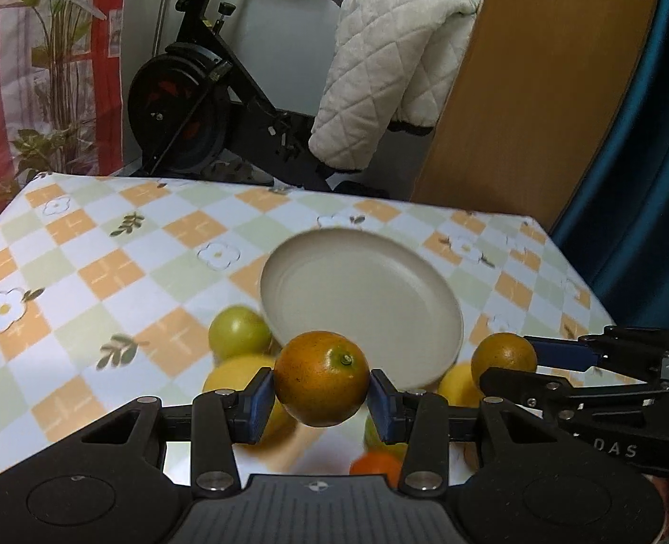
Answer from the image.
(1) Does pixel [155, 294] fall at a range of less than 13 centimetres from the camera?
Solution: no
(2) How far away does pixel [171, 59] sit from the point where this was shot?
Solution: About 95.0 centimetres from the camera.
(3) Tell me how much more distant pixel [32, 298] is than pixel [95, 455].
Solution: 19.5 centimetres, approximately.
